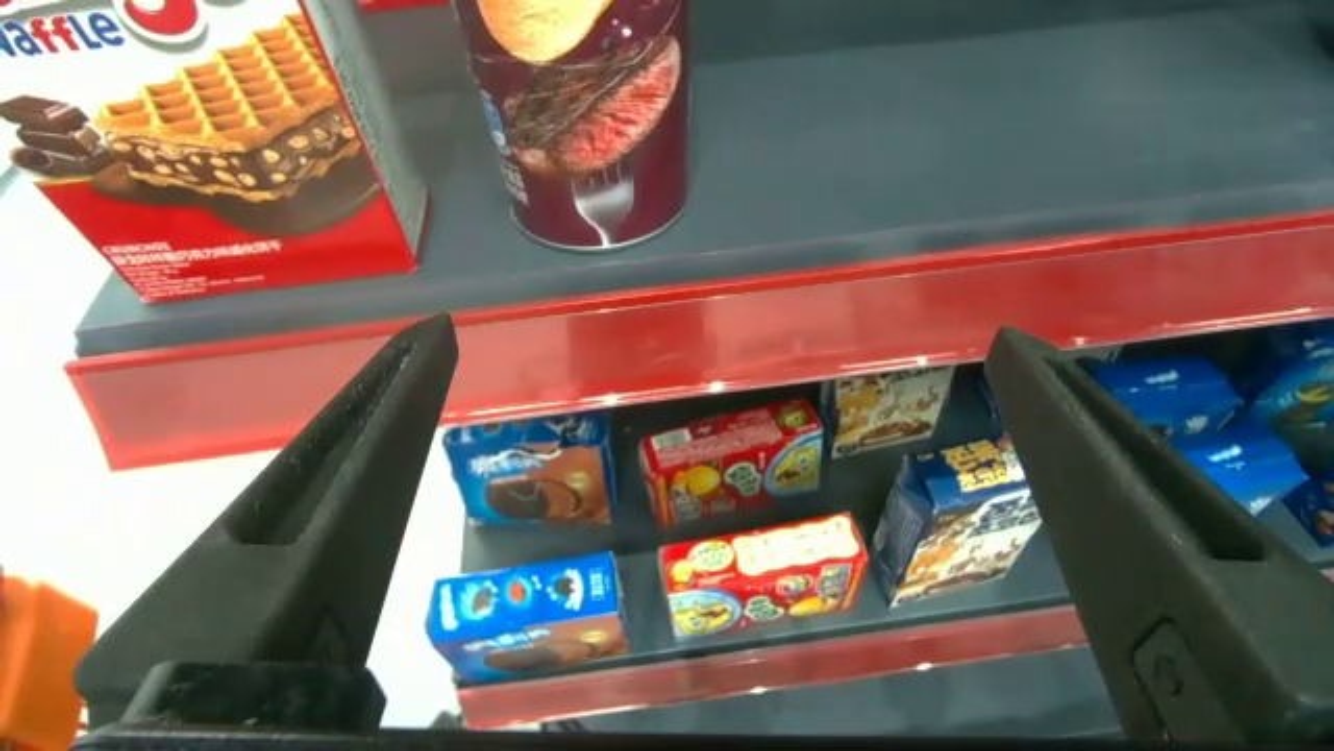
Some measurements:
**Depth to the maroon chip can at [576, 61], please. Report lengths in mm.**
171 millimetres

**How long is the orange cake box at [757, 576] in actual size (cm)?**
13.2 centimetres

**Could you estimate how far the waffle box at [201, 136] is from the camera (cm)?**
16.8 centimetres

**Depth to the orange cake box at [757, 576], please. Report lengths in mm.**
443 millimetres

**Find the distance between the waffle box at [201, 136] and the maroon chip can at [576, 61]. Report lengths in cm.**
9.5 centimetres

